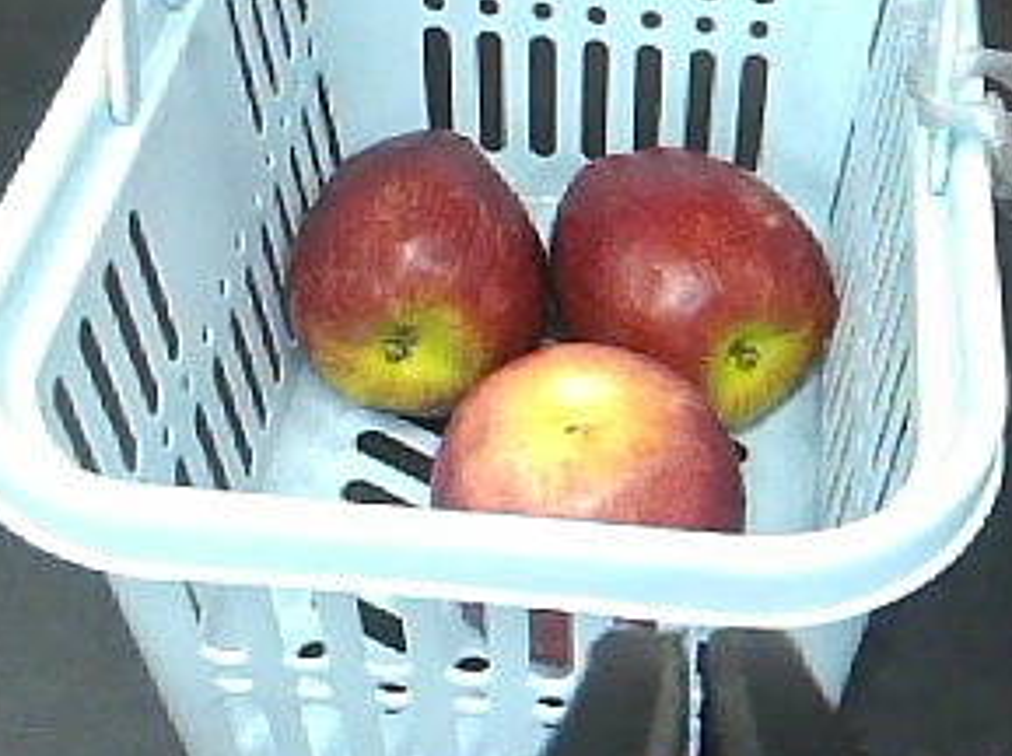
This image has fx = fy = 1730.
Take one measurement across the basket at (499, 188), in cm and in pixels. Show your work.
Actual size: about 19.8 cm
Edge pixels: (29, 152), (993, 226)
Size in the image = sqrt((993 - 29)^2 + (226 - 152)^2) = 967 px
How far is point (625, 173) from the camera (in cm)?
48.5
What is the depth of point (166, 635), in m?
0.352
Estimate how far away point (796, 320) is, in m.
0.474
